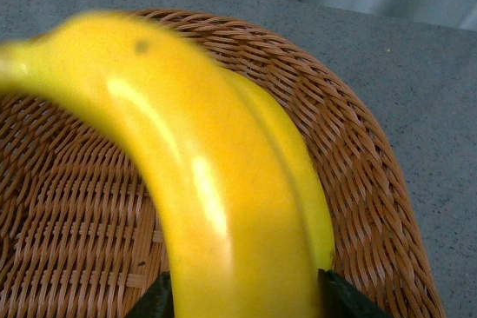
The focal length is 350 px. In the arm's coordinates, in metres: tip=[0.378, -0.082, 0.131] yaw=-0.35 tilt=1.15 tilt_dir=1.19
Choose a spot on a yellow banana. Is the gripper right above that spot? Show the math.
Yellow banana: pixel (222, 214)
Spot straight below the gripper: (233, 279)
Offset right in the image ~ -0.006 m
Offset up in the image ~ 0.006 m
Image right, in the arm's axes = (cos(yaw), sin(yaw)) = (cos(-0.35), sin(-0.35)) = (0.939, -0.343)
Image up, in the arm's axes = (-sin(yaw), cos(yaw)) = (0.343, 0.939)
Move = offset right * image right + offset up * image up = -0.006 * (0.939, -0.343) + 0.006 * (0.343, 0.939) = (-0.004, 0.008) m
Goal = tip + move = (0.378, -0.082) + (-0.004, 0.008) = (0.374, -0.074) m
Length of the move = sqrt((-0.004)**2 + 0.008**2) = 0.009 m
Lined up (within 0.02 m)? 0.009 < 0.02, so yes
